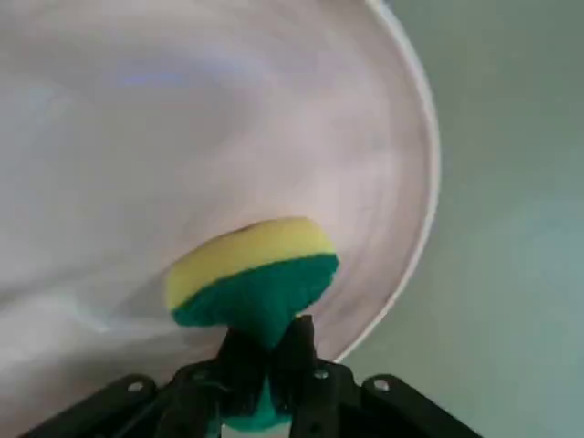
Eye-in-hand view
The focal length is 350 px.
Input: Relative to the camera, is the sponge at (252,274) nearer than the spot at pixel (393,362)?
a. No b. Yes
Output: b.
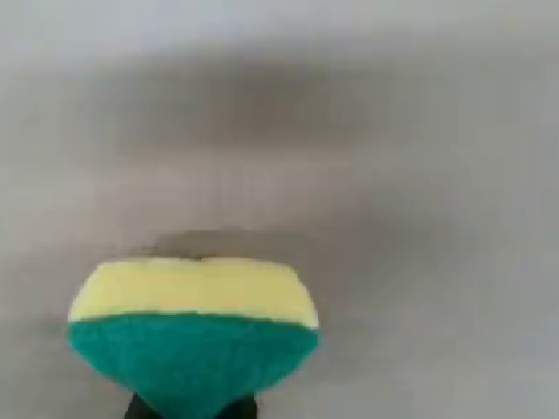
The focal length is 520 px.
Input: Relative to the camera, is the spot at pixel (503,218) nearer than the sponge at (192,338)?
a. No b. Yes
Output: a.
